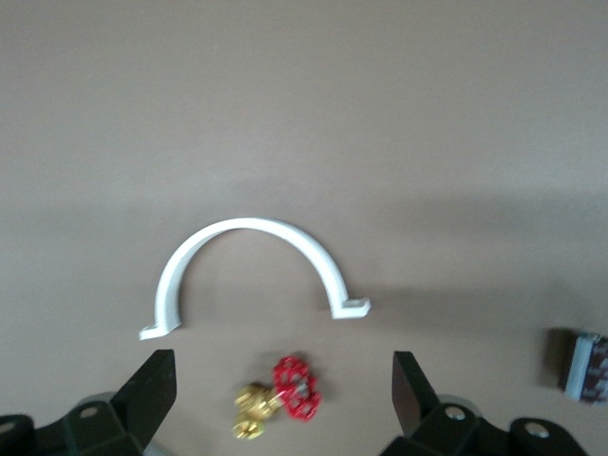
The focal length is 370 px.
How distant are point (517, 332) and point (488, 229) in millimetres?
87

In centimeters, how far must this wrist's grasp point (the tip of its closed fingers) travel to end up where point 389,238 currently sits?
17.1

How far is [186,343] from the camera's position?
0.343 meters

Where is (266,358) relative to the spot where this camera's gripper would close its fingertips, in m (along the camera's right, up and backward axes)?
(-0.026, -0.052, -0.167)

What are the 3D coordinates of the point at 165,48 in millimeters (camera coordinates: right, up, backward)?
(-124, 161, -322)

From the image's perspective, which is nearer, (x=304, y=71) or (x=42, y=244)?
(x=304, y=71)

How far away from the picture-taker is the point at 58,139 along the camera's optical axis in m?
0.345

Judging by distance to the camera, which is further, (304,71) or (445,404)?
(304,71)

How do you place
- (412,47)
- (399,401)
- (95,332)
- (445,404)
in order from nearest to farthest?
(445,404), (399,401), (412,47), (95,332)

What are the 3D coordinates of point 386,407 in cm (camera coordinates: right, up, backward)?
(6.9, -15.2, -31.8)

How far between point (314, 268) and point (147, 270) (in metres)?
0.157

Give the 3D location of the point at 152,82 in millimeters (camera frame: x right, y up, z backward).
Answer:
(-138, 134, -326)

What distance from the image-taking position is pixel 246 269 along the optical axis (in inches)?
12.88

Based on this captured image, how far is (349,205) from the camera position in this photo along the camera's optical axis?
12.14 inches

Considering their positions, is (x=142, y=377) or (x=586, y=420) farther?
(x=586, y=420)

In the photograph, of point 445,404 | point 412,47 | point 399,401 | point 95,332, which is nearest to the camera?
point 445,404

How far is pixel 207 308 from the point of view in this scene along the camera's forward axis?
33.6 centimetres

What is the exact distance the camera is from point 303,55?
30.4cm

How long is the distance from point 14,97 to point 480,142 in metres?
0.423

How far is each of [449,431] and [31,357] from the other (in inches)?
16.79

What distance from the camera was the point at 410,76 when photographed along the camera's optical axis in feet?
0.957

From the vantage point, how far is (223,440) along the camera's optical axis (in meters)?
0.346

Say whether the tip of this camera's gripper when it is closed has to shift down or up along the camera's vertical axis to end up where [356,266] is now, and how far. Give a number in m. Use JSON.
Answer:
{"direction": "up", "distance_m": 0.033}

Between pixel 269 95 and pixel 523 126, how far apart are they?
20.4cm

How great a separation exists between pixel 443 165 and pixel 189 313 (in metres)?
0.257

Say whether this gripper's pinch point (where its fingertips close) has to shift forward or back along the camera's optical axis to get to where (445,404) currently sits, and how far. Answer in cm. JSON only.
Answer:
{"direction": "back", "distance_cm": 5.3}

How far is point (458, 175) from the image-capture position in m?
0.292
